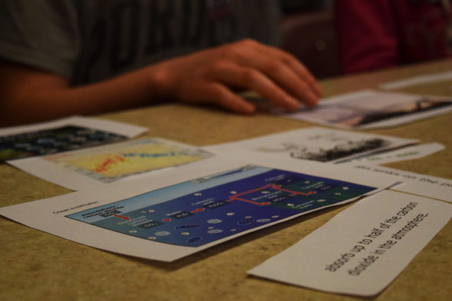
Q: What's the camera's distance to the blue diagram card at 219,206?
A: 40.2 cm
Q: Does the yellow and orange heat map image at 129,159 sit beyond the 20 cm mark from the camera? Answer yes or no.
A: yes
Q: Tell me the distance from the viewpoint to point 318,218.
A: 39.5 cm
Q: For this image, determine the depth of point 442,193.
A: 41.8 cm
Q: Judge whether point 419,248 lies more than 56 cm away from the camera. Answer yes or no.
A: no
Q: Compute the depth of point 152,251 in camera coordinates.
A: 36.0 cm
